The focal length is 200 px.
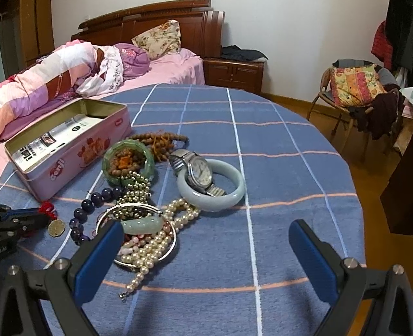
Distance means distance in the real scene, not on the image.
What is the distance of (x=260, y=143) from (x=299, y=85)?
6.470ft

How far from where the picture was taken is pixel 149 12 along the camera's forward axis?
1.541m

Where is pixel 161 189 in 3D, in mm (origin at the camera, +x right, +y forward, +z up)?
(-50, 220, -24)

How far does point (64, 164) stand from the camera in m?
0.208

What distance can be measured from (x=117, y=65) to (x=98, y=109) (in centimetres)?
91.3

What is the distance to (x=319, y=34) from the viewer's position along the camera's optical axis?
142.0 cm

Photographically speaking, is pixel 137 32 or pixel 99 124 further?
pixel 137 32

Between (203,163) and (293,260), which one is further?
(203,163)

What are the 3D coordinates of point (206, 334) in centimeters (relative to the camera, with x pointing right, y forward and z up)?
(0.1, 9.9, -11.2)

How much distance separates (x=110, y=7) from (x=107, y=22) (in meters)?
0.244

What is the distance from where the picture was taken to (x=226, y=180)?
0.766 ft

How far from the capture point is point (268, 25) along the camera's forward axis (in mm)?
1522

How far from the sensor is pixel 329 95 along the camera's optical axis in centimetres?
112.6

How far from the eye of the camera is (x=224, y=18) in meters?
1.571

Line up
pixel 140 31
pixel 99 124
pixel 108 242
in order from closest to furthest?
pixel 108 242
pixel 99 124
pixel 140 31

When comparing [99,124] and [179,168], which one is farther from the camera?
[99,124]

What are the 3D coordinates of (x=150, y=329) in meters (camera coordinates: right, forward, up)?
(-0.038, 0.101, -0.113)

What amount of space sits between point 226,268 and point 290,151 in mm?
194

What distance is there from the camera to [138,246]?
6.18 inches

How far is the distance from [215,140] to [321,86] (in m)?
1.346

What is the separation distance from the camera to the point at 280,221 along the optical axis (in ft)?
0.593

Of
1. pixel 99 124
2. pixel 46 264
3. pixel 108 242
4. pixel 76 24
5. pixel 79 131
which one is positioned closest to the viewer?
pixel 108 242

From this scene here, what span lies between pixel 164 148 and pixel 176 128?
76 millimetres
